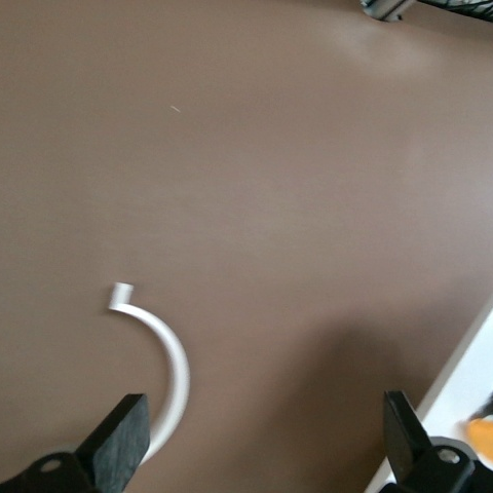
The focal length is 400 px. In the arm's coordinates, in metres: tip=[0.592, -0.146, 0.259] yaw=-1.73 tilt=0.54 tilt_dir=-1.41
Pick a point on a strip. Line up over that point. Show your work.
Strip: at (172, 370)
Going straight down, the gripper lands at: (149, 333)
Error right in the image ~ 0.020 m
Error up in the image ~ -0.038 m
Image right, in the arm's axes = (cos(yaw), sin(yaw)) = (cos(-1.73), sin(-1.73)) = (-0.159, -0.987)
Image up, in the arm's axes = (-sin(yaw), cos(yaw)) = (0.987, -0.159)
Move = error right * image right + error up * image up = 0.020 * (-0.159, -0.987) + (-0.038) * (0.987, -0.159) = (-0.041, -0.014) m
New position = tip + move = (0.592, -0.146) + (-0.041, -0.014) = (0.551, -0.160) m
Distance to move = sqrt((-0.041)**2 + (-0.014)**2) = 0.043 m
Lined up before the move (within 0.02 m)? 0.043 >= 0.02, so no
